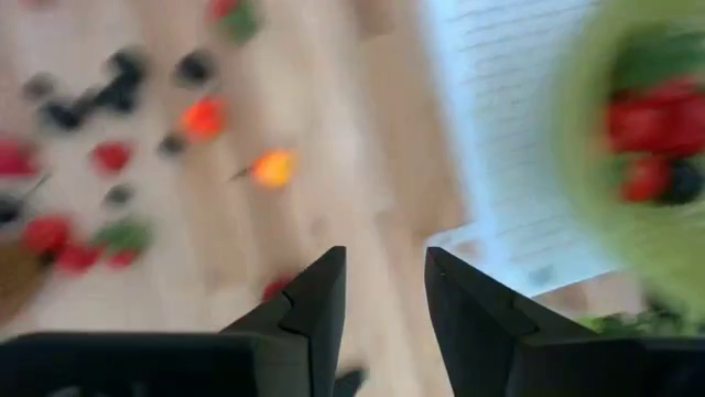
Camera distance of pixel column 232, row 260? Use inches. Roughly 12.0 inches.
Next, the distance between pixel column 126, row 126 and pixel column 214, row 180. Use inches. Roughly 3.2 inches.
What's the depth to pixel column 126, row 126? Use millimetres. Roughly 287 millimetres.
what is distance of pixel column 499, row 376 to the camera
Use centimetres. Roughly 6.3 centimetres.
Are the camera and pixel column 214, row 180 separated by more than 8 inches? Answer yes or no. Yes.
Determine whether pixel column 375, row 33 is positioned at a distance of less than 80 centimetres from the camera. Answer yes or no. Yes.
